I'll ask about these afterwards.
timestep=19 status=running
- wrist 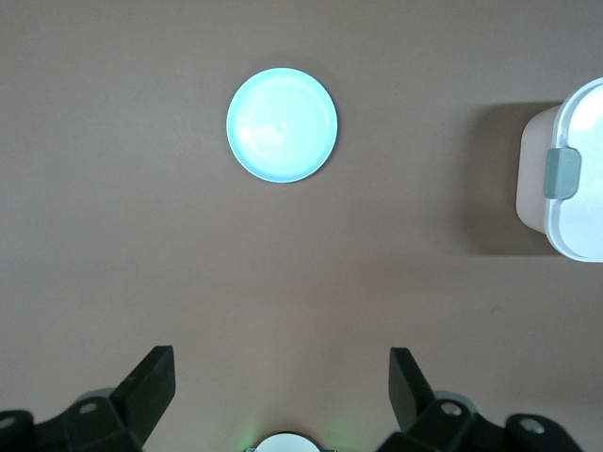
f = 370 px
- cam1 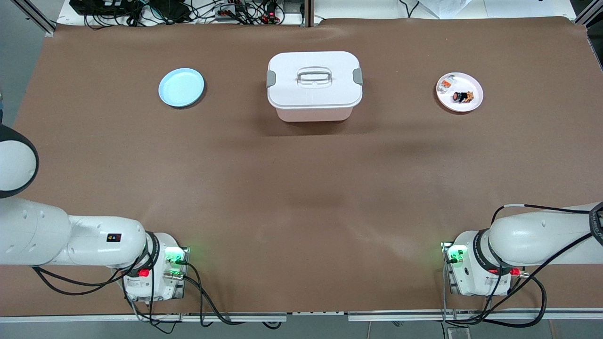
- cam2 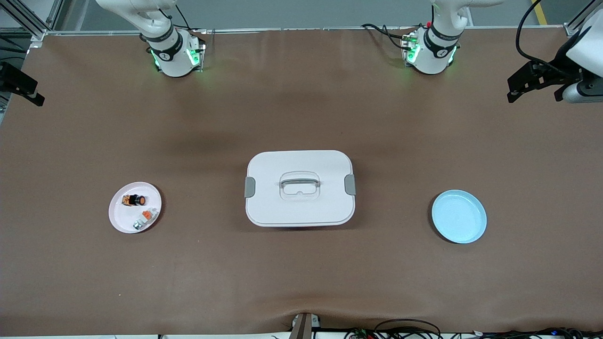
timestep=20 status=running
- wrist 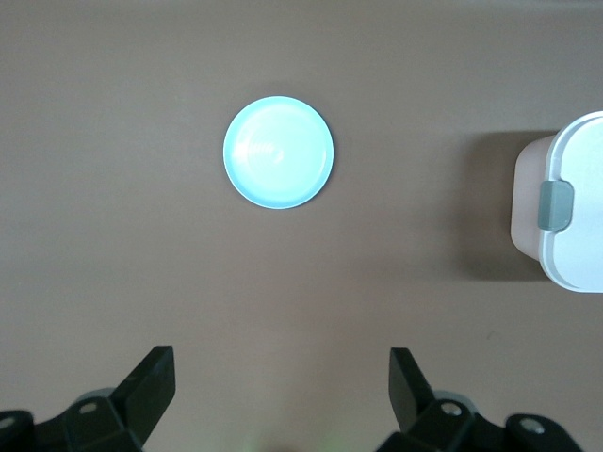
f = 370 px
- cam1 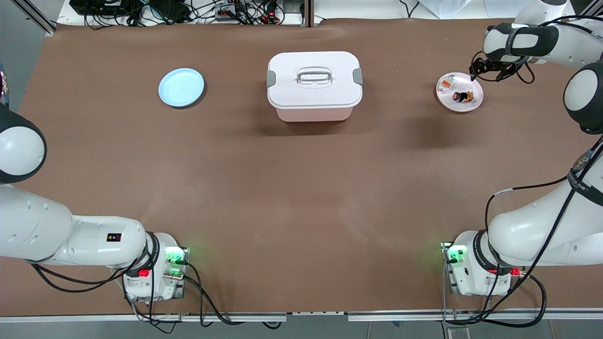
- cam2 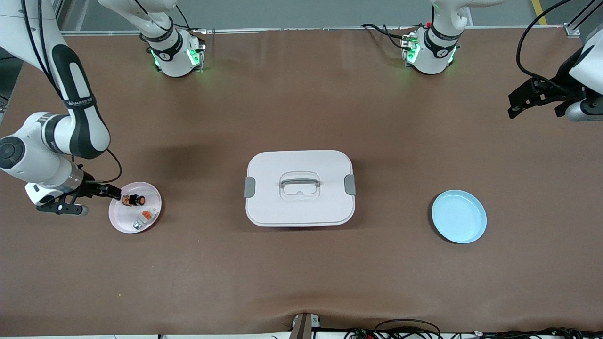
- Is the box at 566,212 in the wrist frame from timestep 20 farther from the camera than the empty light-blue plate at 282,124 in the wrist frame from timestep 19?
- no
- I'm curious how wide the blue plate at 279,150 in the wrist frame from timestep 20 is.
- 7.3 in
